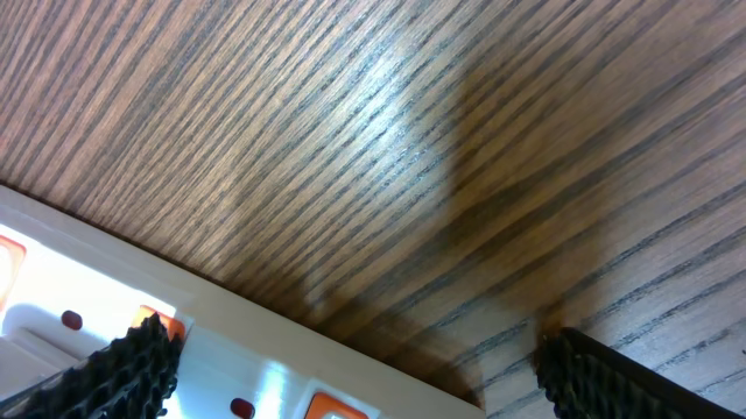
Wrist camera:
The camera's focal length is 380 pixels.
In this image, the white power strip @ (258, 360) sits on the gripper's left.
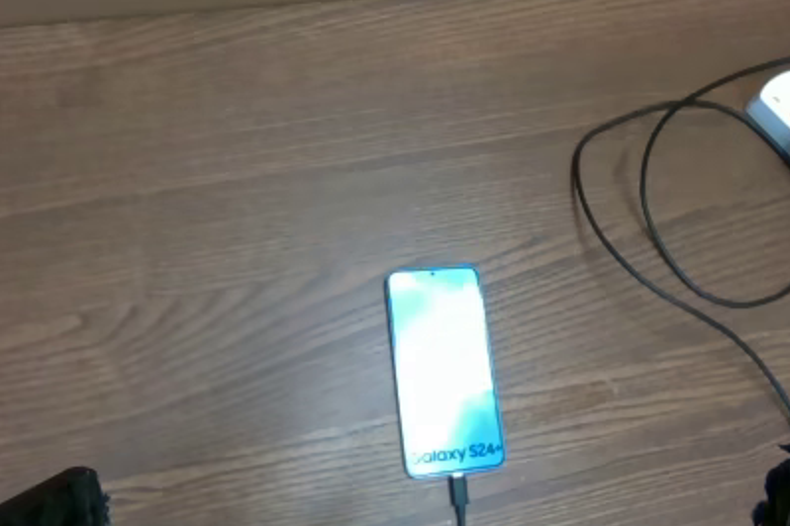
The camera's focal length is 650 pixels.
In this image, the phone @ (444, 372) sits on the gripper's right.
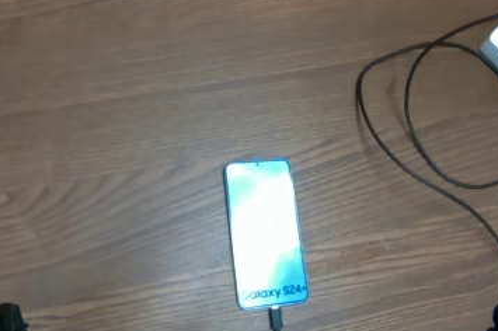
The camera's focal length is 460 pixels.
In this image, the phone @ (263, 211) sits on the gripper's right.
